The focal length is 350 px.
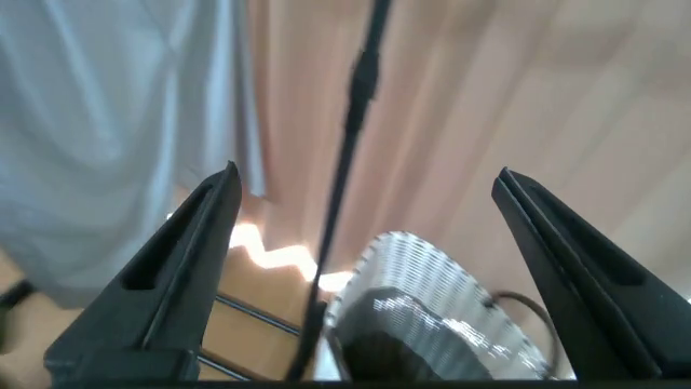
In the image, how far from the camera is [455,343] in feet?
2.333

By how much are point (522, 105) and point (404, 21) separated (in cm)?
24.7

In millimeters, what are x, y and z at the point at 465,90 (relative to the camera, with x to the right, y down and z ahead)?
(217, -178, 611)

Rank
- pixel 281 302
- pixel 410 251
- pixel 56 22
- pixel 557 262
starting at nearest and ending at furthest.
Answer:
1. pixel 557 262
2. pixel 56 22
3. pixel 410 251
4. pixel 281 302

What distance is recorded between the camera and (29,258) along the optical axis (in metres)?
0.639

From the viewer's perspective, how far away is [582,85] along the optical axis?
0.566m

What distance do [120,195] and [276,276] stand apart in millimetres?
468

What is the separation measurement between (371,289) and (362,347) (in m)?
0.185

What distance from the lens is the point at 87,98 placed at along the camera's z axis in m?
0.528

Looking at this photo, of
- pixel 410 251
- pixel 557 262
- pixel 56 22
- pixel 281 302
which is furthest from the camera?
pixel 281 302

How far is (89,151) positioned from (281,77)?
1.159 feet

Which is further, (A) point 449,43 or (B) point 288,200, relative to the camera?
(B) point 288,200

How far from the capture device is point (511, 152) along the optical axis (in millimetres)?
668

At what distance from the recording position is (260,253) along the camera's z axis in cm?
103.7

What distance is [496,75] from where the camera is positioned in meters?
0.583

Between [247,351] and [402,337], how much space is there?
1.243ft

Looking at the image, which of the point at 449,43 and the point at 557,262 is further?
the point at 449,43

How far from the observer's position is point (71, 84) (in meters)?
0.505

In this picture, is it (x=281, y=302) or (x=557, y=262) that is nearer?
(x=557, y=262)

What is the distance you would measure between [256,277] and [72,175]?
0.523 meters

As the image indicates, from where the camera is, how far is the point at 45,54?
0.463 metres

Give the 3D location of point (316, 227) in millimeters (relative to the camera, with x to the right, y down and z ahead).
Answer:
(-65, 93, 964)

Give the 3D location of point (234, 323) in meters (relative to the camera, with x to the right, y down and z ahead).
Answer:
(-0.270, 0.333, 0.902)
